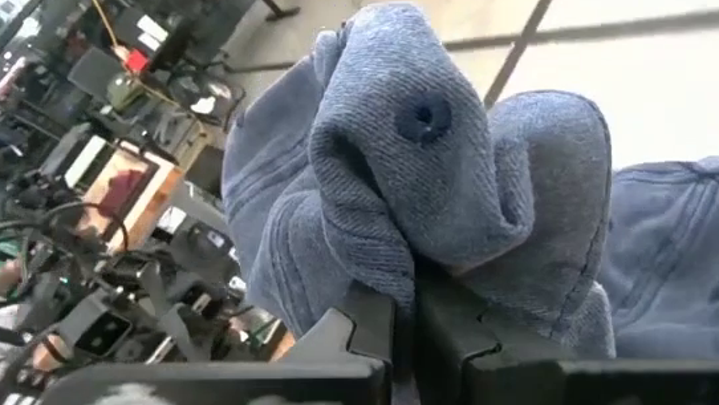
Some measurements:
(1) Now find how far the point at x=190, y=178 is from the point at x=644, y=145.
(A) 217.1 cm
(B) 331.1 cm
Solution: A
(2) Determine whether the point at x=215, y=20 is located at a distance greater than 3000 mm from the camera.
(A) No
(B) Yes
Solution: B
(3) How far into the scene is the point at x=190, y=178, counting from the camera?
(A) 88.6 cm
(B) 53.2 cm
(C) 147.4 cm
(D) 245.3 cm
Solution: D
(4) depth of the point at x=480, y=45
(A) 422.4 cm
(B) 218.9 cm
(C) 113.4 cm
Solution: B
